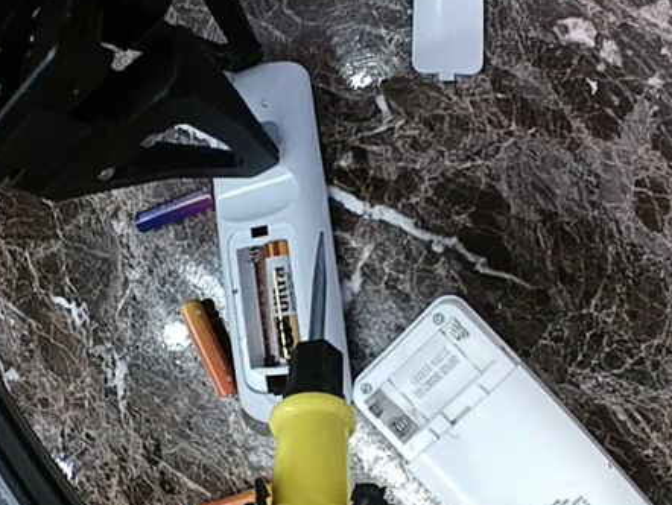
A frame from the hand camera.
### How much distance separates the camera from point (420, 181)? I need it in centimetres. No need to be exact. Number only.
19

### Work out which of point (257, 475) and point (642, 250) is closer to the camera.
point (642, 250)

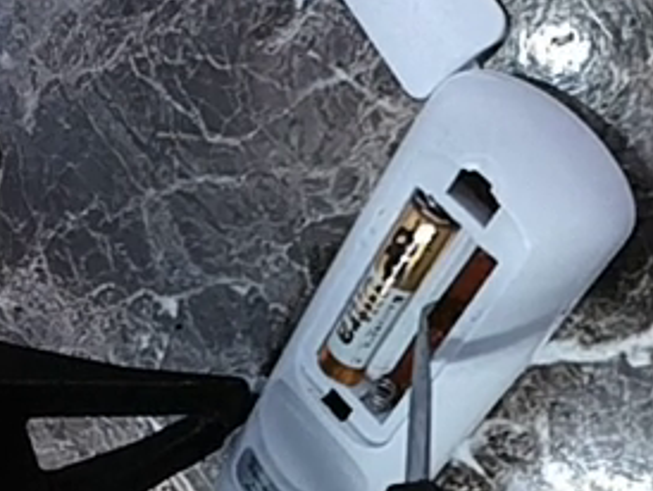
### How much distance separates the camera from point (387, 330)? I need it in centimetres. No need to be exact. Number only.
16

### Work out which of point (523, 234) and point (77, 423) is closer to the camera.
point (523, 234)

